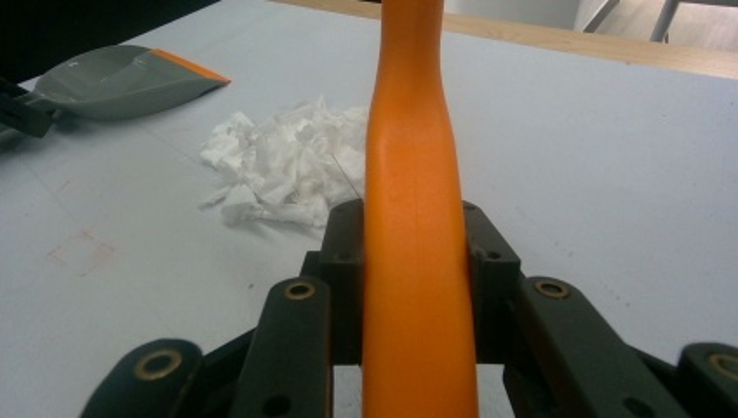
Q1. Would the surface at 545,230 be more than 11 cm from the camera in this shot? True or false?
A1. True.

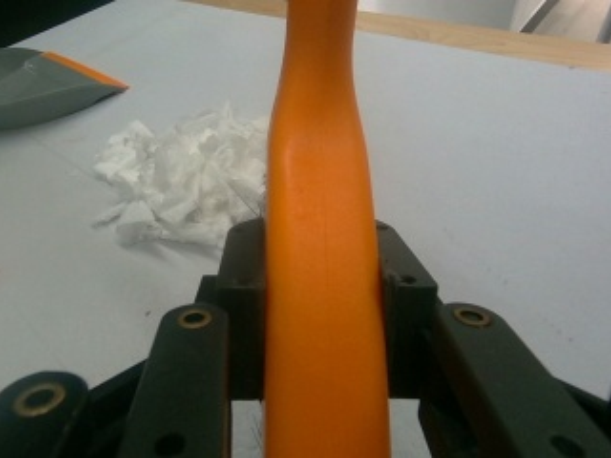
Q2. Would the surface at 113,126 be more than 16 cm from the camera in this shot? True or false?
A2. True.

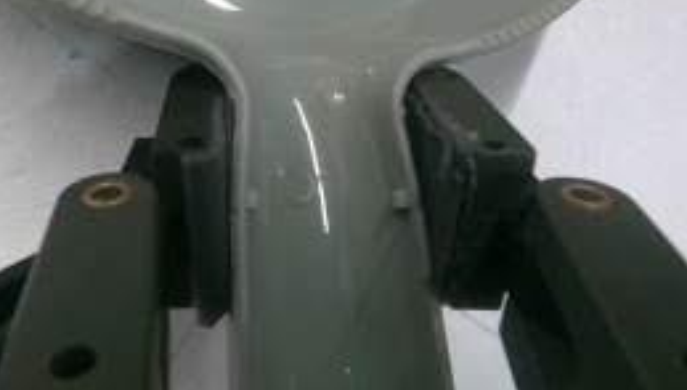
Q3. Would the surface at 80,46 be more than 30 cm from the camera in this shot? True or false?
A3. False.

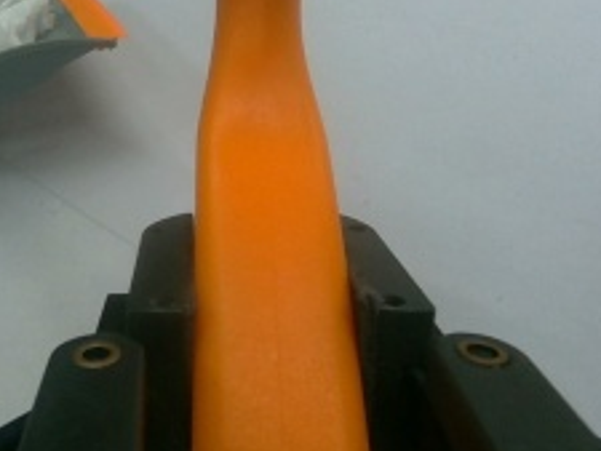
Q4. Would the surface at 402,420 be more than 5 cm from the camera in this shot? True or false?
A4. True.

